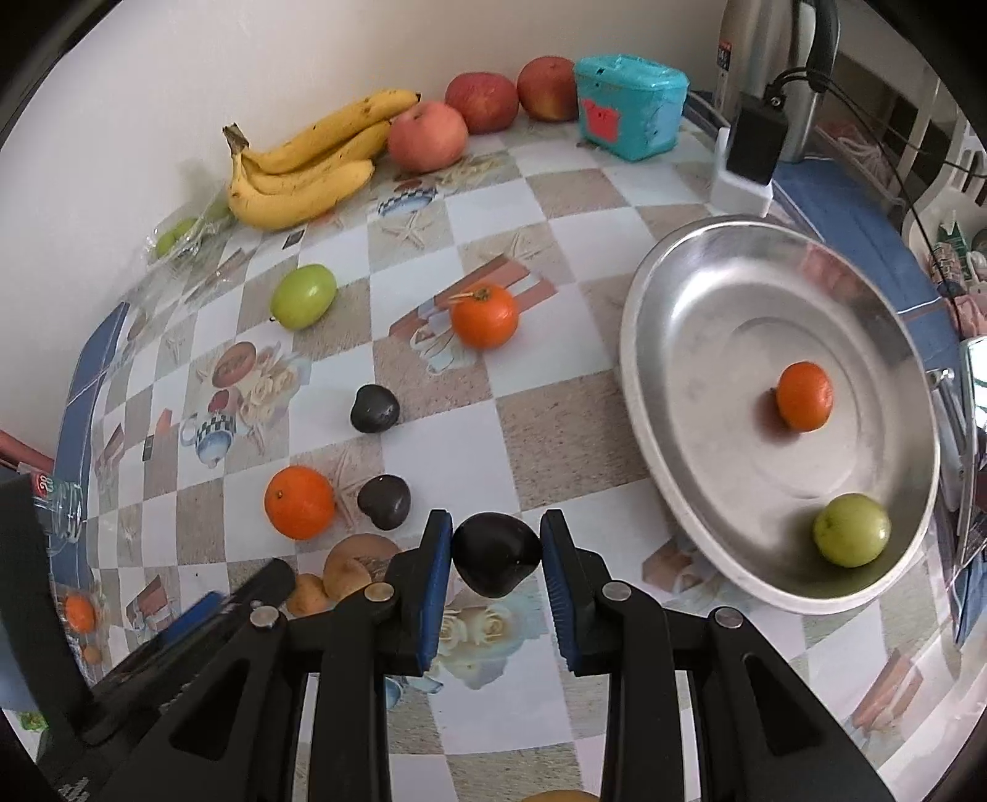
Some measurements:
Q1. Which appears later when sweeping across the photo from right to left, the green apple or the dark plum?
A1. The green apple.

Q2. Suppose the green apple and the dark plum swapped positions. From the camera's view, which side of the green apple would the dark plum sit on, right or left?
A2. Left.

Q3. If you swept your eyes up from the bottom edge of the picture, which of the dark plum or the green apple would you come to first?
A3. The dark plum.

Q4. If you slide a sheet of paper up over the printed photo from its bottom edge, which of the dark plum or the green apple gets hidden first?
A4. The dark plum.

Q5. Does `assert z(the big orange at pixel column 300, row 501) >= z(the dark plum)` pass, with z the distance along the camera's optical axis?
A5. Yes.

